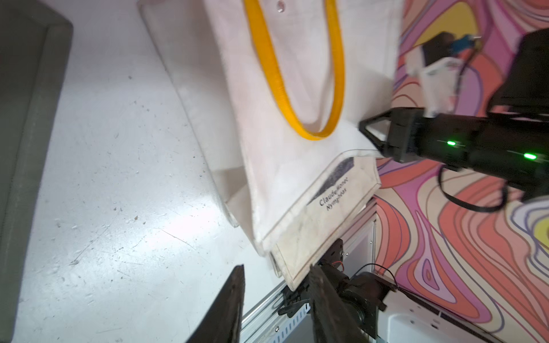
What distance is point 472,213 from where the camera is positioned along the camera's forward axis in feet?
1.45

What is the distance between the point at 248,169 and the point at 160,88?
0.12 m

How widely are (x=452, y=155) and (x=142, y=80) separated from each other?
1.141ft

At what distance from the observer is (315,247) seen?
37.3 cm

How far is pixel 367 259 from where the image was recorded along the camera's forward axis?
0.64 metres

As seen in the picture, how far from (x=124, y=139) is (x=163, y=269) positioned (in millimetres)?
145

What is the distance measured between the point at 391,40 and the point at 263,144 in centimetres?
22.0

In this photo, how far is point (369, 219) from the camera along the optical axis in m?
0.60

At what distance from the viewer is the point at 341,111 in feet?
0.92

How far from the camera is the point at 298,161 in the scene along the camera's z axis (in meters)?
0.25

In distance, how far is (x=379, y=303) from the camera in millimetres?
309

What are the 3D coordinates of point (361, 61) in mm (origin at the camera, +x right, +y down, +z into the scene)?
(120, -141, 270)

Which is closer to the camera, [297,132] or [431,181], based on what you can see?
[297,132]

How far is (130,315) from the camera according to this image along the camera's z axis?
212 mm

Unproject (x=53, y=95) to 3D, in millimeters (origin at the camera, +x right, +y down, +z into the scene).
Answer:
(-175, -54, 150)

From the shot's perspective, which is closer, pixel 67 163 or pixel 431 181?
pixel 67 163

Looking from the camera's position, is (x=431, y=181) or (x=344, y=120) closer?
(x=344, y=120)
